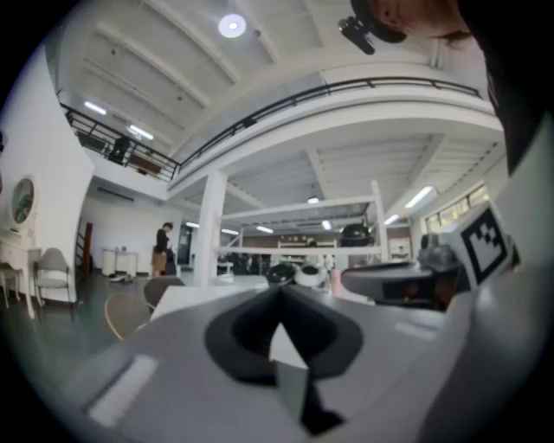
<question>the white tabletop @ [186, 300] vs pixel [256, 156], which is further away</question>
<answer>Pixel [256, 156].</answer>
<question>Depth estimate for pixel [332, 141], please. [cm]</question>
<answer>About 129.9 cm.</answer>
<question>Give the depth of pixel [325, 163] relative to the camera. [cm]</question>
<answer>About 204.0 cm.</answer>
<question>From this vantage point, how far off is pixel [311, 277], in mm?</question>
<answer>About 1144 mm.</answer>
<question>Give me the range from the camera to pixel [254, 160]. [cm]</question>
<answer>About 167.4 cm.</answer>
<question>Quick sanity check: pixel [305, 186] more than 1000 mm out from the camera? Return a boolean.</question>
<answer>True</answer>
